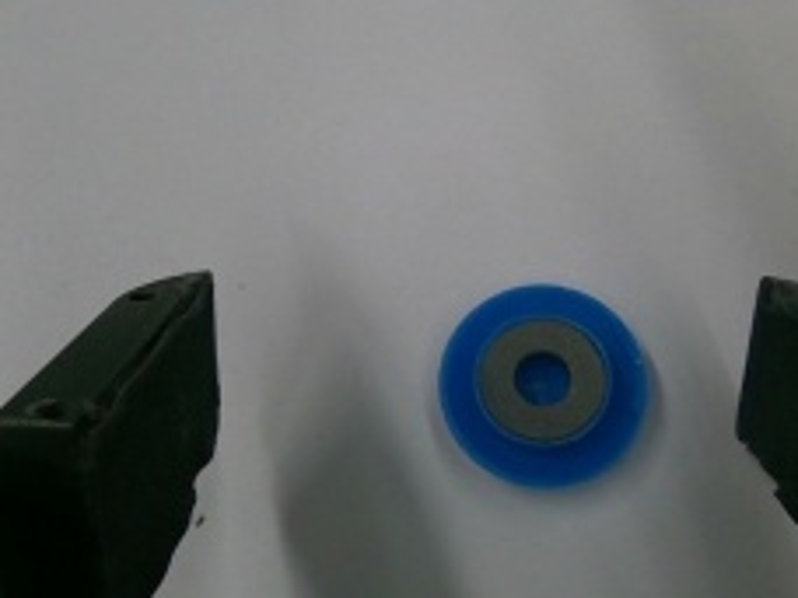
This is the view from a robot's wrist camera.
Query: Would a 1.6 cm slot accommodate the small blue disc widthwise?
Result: No
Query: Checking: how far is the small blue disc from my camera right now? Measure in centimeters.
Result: It's 11.2 cm away.
